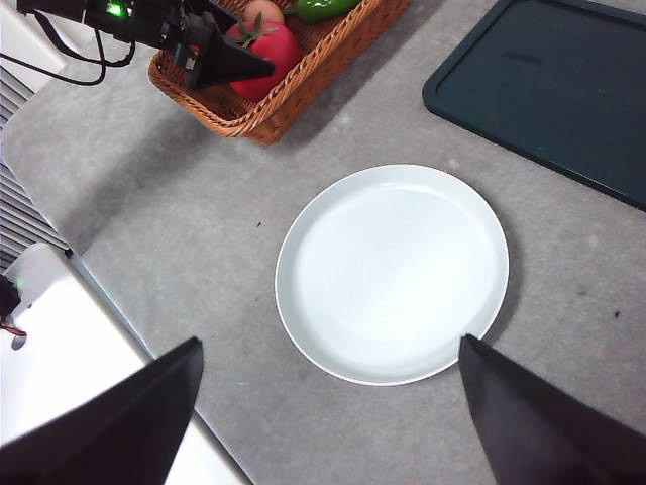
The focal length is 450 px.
Input: Is the white plate @ (x=394, y=274) in front of the tomato @ (x=264, y=45), as seen from the camera? Return JSON.
Output: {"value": true}
Input: Check whether the distance from the camera to the spot at (x=510, y=160) exceeds 0.9 m. Return JSON.
Output: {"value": false}
Input: Which is nearer in depth, the spot at (x=153, y=297) or the spot at (x=118, y=455)? Return JSON.
Output: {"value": "spot at (x=118, y=455)"}
Input: Would you say the spot at (x=428, y=249) or the spot at (x=80, y=440) is farther from the camera? Return JSON.
Output: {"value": "spot at (x=428, y=249)"}
